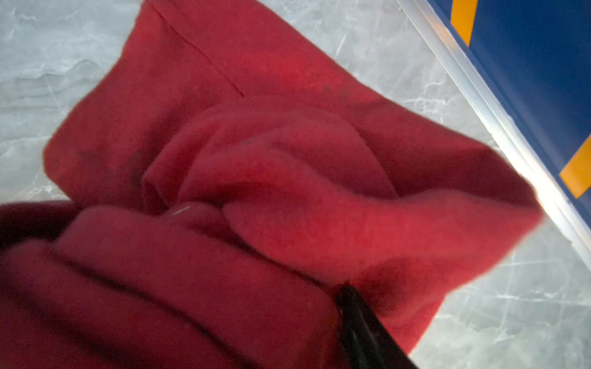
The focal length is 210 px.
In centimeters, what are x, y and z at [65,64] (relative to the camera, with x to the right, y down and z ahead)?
(-14.7, -7.1, 13.6)

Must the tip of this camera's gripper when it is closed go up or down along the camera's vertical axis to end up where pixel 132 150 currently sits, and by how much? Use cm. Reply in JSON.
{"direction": "up", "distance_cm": 6.3}

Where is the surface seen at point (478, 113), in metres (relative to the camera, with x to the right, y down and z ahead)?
(0.134, -0.044, 0.146)

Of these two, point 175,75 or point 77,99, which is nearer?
point 175,75

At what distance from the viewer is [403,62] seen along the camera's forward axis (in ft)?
0.470

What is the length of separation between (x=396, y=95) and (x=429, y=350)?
16.6cm

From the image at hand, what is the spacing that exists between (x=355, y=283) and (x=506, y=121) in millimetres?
235

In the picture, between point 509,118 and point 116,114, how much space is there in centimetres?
31.2

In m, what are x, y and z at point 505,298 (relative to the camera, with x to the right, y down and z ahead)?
(0.151, 0.078, 0.145)

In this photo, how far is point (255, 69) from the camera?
0.113 metres

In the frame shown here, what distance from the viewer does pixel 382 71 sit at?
0.143m

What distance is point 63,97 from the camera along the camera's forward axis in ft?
0.446

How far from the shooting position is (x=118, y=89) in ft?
0.341

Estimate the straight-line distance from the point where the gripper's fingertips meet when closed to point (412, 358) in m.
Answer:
0.118

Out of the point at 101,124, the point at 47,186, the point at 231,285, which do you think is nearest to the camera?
the point at 231,285

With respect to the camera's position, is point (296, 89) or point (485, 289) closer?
point (296, 89)

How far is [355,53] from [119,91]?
0.466 ft

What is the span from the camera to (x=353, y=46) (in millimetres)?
142

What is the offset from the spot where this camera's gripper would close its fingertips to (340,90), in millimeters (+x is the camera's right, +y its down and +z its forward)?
(30, -97, 23)

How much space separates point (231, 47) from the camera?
112 mm

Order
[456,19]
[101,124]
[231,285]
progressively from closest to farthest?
1. [231,285]
2. [101,124]
3. [456,19]

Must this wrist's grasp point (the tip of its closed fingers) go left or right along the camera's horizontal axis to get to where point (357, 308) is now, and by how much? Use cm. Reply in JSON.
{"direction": "right", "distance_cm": 2.5}

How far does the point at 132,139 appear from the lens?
103 mm

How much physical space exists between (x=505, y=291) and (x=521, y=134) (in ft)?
0.475

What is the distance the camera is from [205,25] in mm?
112

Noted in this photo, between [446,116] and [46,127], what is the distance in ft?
0.880
